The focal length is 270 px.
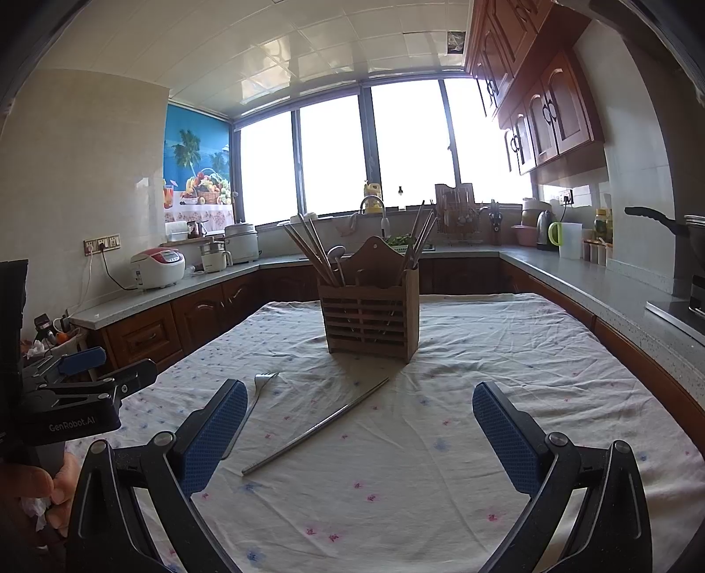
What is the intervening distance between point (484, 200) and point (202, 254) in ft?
6.80

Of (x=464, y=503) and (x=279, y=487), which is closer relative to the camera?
(x=464, y=503)

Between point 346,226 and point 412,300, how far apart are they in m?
1.70

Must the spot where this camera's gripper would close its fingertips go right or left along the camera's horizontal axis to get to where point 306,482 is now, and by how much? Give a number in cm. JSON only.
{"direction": "left", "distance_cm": 4.7}

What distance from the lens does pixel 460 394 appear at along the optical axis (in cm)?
30.3

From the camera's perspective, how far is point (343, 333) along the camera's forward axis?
17.27 inches

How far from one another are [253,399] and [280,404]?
0.04 meters

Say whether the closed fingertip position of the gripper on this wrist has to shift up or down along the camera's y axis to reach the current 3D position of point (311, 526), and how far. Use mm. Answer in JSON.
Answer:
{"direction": "down", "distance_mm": 134}

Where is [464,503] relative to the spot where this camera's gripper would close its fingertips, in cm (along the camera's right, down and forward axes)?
(8.2, 12.0, 2.8)

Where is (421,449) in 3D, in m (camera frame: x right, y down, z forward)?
(0.060, 0.140, 0.227)

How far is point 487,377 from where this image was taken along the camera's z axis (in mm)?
327

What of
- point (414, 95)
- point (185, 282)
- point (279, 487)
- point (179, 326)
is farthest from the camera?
point (414, 95)

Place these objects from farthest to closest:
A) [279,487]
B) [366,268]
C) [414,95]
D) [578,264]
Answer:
[414,95]
[578,264]
[366,268]
[279,487]

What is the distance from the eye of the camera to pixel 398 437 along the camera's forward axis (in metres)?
0.25

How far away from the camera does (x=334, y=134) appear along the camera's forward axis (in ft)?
6.68

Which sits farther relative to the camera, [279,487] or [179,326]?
[179,326]

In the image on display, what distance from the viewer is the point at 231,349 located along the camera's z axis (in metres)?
0.50

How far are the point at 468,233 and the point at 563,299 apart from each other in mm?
1184

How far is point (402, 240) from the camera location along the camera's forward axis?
1572 mm

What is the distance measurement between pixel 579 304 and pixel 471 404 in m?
0.44

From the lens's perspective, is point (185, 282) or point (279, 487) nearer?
point (279, 487)

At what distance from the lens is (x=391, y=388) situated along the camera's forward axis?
33.7cm

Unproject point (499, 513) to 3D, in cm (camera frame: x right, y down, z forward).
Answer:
(10.7, 16.0, 13.7)

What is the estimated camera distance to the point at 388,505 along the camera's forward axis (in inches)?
6.66

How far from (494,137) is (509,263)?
1.36 metres

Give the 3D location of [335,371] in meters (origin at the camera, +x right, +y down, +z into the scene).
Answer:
(-0.034, 0.102, 0.392)

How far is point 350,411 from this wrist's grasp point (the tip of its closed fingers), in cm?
19.3
